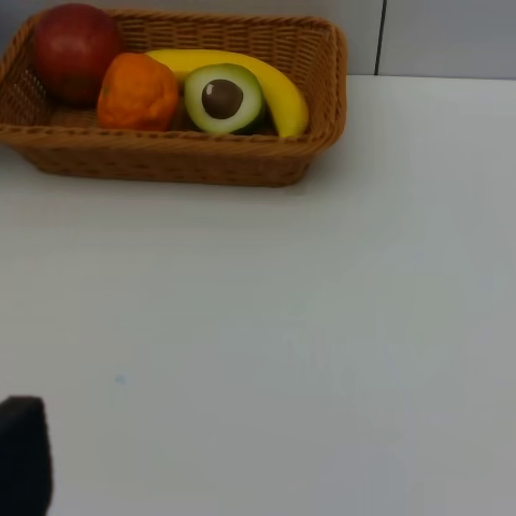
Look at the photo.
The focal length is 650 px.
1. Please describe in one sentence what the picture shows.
The picture shows a brown wicker basket holding several pieces of produce on a white surface, with a dark object at the lower left edge.
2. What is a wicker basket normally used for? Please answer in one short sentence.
It is normally used for holding, storing or carrying items.
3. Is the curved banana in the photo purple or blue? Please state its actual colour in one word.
Yellow
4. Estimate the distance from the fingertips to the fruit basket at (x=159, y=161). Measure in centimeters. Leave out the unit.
42.8
